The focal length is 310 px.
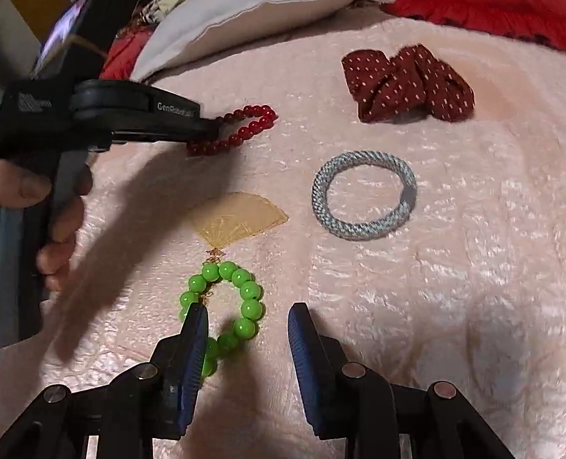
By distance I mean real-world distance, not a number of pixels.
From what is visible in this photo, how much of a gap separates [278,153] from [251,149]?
2.5 centimetres

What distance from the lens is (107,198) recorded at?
246 millimetres

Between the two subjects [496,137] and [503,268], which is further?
[496,137]

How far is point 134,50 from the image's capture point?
1.436 feet

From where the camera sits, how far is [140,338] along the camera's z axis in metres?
0.144

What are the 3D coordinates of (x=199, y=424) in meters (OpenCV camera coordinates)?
(-0.033, 0.083, 0.108)

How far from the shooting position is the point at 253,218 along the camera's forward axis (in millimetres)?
173

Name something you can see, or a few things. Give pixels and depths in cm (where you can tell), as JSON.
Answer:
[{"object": "translucent fan pendant", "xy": [240, 220], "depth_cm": 17.5}, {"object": "green bead bracelet", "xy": [212, 272]}, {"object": "dark red dotted scrunchie", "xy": [405, 85], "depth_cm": 17.3}, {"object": "grey woven ring", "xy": [340, 225]}, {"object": "red bead bracelet", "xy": [256, 125]}]

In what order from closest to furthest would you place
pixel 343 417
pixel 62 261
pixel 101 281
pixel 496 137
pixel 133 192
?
1. pixel 343 417
2. pixel 62 261
3. pixel 496 137
4. pixel 101 281
5. pixel 133 192

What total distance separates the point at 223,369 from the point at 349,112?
184 mm

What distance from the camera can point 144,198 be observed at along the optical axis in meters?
0.224

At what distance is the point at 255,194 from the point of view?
18.5cm

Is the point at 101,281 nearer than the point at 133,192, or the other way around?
the point at 101,281

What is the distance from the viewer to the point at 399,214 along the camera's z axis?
0.143 metres

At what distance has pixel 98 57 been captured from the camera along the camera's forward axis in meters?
0.110

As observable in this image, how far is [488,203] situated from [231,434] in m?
0.158

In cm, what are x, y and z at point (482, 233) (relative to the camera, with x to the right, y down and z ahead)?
(9.4, 0.1, 12.3)

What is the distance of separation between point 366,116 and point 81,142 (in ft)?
0.563
